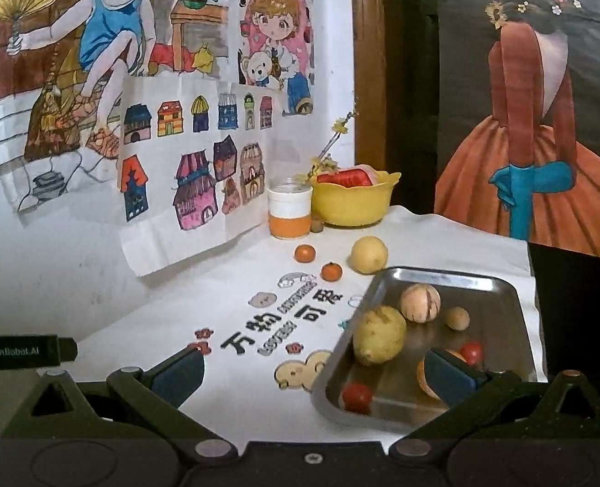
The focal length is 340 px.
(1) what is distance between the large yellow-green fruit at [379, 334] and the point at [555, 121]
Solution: 82.7 centimetres
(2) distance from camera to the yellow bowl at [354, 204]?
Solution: 63.9 centimetres
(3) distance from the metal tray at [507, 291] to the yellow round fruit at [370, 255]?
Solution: 20.4 centimetres
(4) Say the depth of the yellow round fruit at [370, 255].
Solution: 47.9 centimetres
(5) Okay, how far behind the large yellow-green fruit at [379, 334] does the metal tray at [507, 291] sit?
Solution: 10.8 centimetres
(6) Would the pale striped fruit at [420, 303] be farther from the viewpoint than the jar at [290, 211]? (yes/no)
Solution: No
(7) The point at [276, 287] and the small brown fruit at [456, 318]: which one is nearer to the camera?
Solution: The small brown fruit at [456, 318]
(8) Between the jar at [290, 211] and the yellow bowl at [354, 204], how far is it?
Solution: 12.3 centimetres
